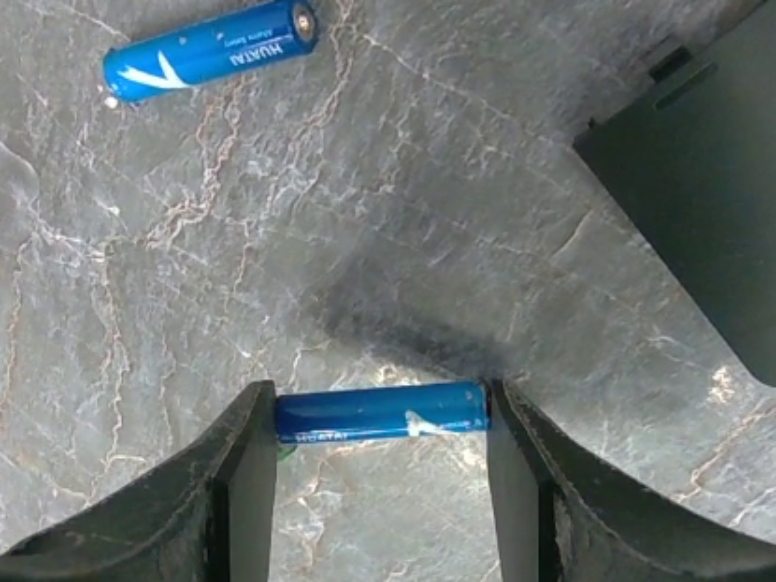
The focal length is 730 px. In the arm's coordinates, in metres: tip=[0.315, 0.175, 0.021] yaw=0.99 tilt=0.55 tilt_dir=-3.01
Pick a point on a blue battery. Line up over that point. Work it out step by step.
Blue battery: at (275, 30)
Where the gripper would land: (384, 403)
Error right in the image: about -0.018 m
Error up in the image: about 0.071 m
Image right, in the arm's axes = (cos(yaw), sin(yaw)) = (cos(0.99), sin(0.99)) = (0.549, 0.836)
Image up, in the arm's axes = (-sin(yaw), cos(yaw)) = (-0.836, 0.549)
Move = error right * image right + error up * image up = -0.018 * (0.549, 0.836) + 0.071 * (-0.836, 0.549) = (-0.069, 0.024) m
Target = tip + move = (0.315, 0.175) + (-0.069, 0.024) = (0.246, 0.199) m
Distance to move = sqrt((-0.069)^2 + 0.024^2) = 0.073 m
Lined up already (within 0.02 m)? 0.073 >= 0.02, so no
